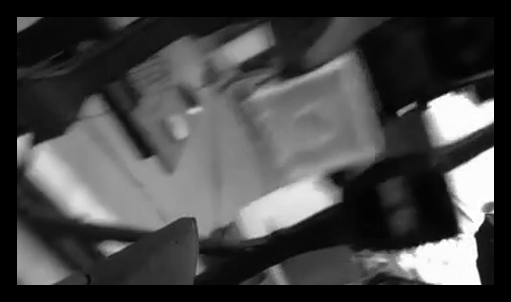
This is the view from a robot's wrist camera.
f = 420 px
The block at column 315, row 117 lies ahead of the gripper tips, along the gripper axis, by 28 millimetres.
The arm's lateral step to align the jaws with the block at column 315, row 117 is 4 millimetres to the left.
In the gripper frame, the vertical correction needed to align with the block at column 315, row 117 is 24 millimetres up.
